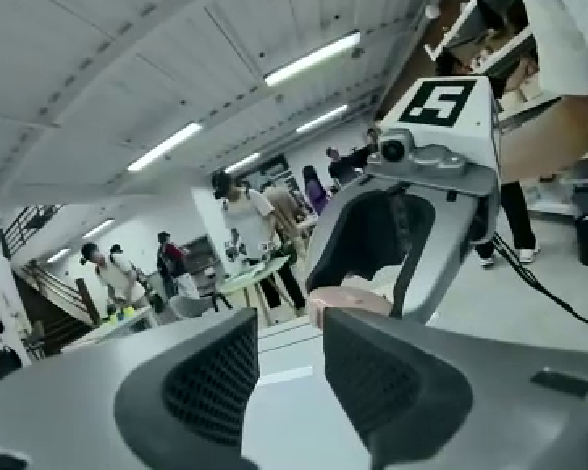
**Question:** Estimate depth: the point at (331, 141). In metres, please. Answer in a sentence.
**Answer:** That's 4.40 m.

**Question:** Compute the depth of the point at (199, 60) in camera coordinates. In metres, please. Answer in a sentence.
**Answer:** It's 2.02 m away.

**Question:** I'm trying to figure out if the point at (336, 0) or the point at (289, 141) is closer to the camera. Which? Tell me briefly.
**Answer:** Going with the point at (336, 0).

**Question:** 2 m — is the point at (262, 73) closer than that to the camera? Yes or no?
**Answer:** No

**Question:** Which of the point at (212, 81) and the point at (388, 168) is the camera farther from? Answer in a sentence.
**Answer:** The point at (212, 81) is deeper.

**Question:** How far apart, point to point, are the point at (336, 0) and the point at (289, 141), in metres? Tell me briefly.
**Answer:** About 2.80 m apart.

